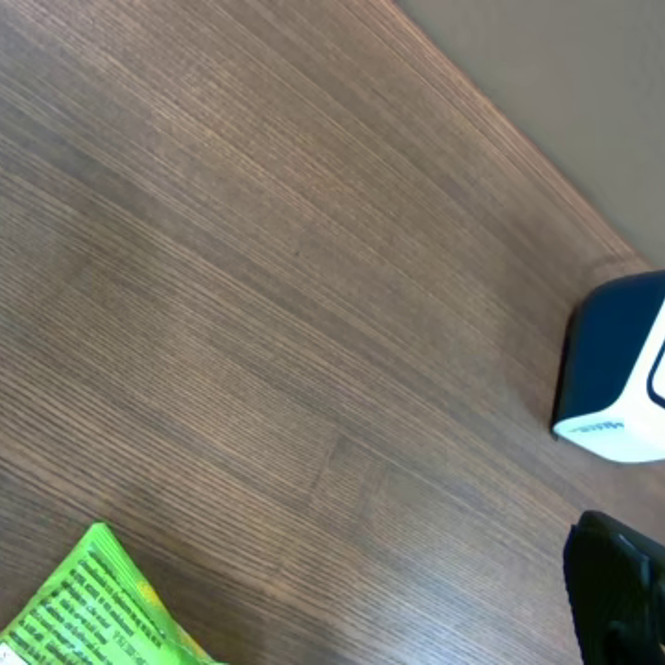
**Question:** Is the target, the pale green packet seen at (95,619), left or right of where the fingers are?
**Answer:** left

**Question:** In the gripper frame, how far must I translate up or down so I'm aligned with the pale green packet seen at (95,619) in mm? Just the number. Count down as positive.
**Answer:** 128

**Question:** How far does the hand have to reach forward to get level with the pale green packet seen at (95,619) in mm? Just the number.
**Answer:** 88

